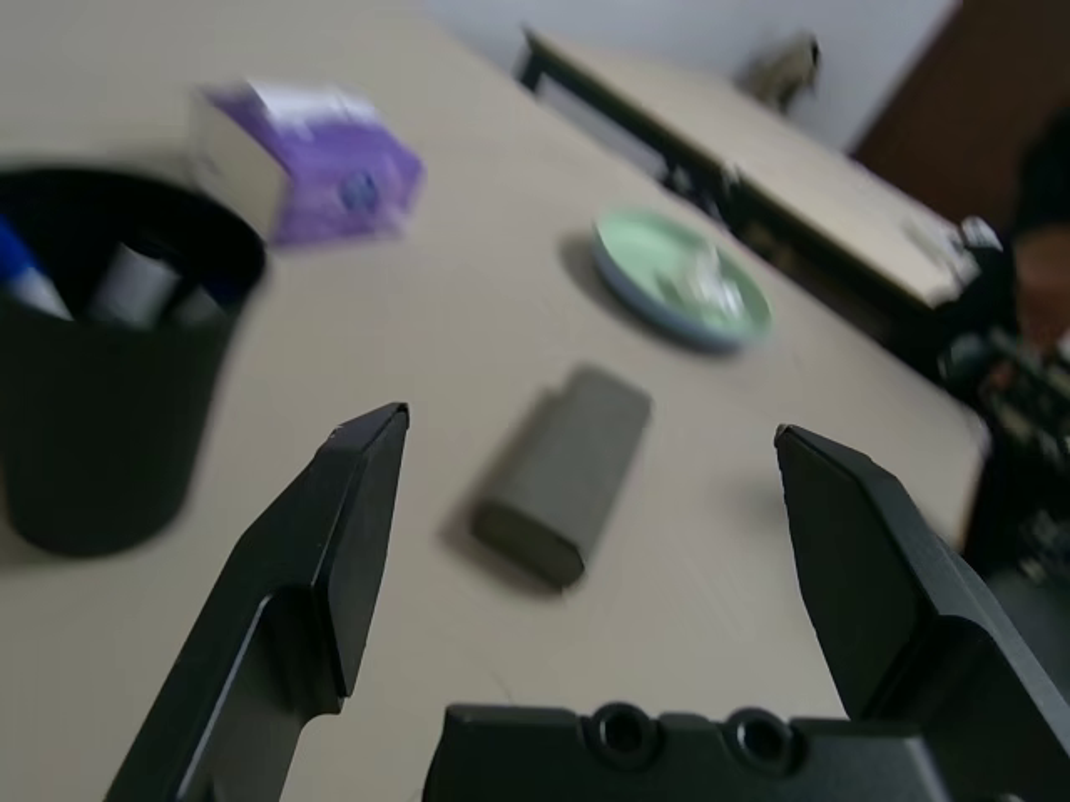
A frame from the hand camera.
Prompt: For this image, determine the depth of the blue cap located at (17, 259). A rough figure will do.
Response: It's 19 centimetres away.

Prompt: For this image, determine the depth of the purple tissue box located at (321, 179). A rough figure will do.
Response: It's 41 centimetres away.

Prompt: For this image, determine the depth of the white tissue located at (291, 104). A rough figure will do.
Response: It's 41 centimetres away.

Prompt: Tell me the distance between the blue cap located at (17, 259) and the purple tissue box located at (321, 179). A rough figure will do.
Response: I get 24 centimetres.

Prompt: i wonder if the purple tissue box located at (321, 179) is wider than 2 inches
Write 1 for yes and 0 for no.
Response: 1

